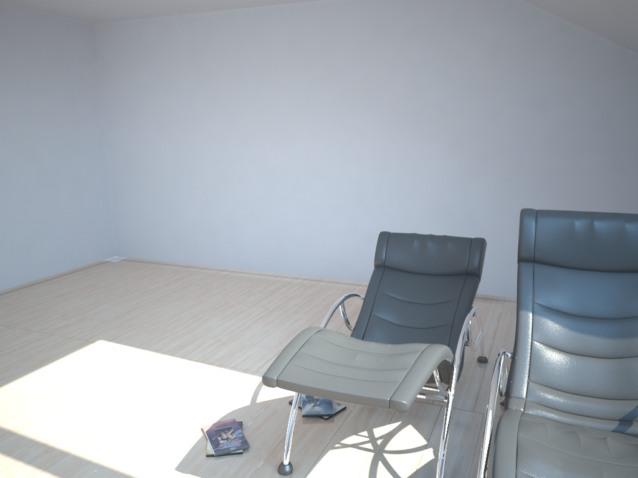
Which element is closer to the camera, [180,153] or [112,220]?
[180,153]

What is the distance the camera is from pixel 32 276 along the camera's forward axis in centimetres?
611

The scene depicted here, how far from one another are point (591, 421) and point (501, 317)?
2.49 m

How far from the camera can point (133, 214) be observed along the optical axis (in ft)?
23.0

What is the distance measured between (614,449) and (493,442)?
3.28ft

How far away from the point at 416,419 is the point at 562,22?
365cm

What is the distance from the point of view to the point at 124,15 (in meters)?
6.24

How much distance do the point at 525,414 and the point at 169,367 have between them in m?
2.53

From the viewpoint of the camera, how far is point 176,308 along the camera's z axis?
17.4ft

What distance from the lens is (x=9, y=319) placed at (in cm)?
502

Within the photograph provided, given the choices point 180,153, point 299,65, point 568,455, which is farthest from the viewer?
point 180,153

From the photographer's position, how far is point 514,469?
1940 millimetres

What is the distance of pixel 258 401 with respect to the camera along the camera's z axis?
3495 mm

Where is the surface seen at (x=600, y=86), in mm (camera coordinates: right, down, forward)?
(2425, -1313, 4763)

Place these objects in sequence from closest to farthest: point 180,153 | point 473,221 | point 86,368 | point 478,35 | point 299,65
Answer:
point 86,368 < point 478,35 < point 473,221 < point 299,65 < point 180,153

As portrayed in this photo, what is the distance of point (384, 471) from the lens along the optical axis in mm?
2775

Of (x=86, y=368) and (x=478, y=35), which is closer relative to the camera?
(x=86, y=368)

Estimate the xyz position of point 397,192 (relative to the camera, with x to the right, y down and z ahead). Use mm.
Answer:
(804, -473, 5634)

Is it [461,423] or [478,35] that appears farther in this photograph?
[478,35]

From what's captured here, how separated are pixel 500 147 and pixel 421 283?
2133 mm

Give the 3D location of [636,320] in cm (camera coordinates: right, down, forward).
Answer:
(152, 39, 265)

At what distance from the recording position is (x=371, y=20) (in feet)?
17.7

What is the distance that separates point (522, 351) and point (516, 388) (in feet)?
0.61
